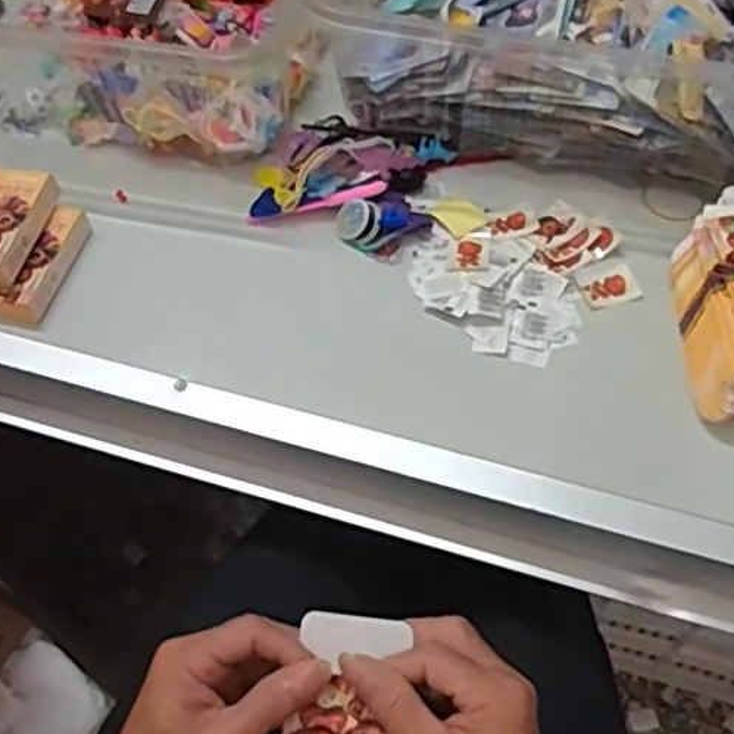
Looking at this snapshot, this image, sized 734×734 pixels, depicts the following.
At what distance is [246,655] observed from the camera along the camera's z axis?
0.456 meters

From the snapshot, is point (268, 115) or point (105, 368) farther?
point (268, 115)

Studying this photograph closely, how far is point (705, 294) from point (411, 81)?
255mm

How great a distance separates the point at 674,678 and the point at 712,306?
73.3 centimetres

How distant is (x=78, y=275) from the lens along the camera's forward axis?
60.4cm

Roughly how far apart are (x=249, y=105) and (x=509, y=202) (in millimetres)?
208

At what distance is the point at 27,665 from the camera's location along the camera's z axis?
0.843 metres

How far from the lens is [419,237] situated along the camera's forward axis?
2.013ft

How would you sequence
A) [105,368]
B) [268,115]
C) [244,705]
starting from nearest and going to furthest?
[244,705], [105,368], [268,115]

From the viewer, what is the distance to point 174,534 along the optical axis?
3.915ft

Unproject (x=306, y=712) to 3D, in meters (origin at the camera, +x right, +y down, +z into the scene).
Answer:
(-0.032, 0.185, 0.454)

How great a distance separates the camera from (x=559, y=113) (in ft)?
1.972

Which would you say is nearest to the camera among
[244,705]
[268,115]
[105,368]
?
[244,705]

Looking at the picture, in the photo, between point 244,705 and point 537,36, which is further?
point 537,36

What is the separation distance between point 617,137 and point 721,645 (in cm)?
63.0

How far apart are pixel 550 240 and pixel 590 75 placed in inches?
4.55

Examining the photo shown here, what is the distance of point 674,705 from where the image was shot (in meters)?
1.065

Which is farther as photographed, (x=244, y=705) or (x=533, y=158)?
(x=533, y=158)

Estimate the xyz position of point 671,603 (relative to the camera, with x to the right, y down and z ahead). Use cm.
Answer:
(18.7, 14.5, 51.9)

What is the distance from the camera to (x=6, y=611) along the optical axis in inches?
34.60

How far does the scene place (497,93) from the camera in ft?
1.953

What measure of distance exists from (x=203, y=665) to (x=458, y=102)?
415mm

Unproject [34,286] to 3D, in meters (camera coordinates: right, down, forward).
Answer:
(-0.230, -0.057, 0.585)
